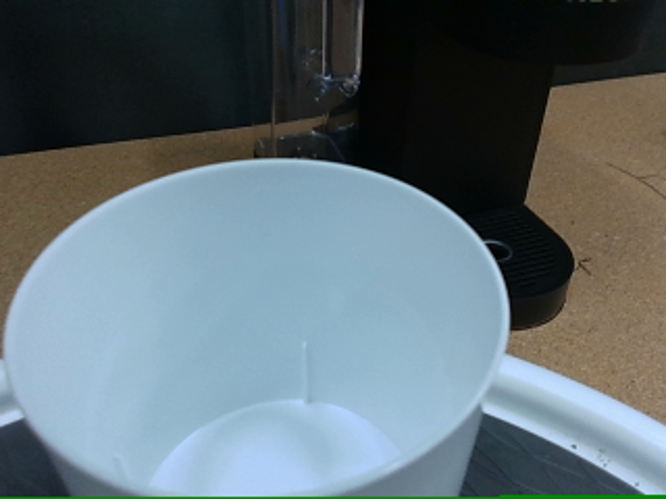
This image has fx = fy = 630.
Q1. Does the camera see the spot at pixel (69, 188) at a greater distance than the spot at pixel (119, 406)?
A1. yes

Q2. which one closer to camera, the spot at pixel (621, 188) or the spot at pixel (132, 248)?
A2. Looks like the spot at pixel (132, 248).

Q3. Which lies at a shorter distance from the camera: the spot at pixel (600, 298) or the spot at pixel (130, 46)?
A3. The spot at pixel (600, 298) is nearer.

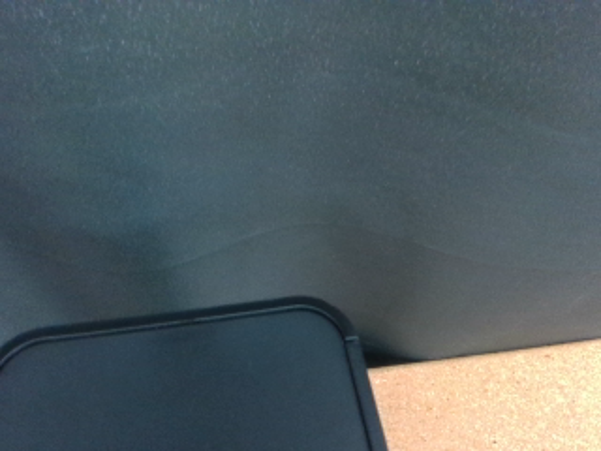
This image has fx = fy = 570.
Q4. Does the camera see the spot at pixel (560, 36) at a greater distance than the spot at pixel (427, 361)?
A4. no

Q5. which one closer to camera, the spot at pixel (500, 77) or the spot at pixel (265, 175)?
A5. Looks like the spot at pixel (500, 77).

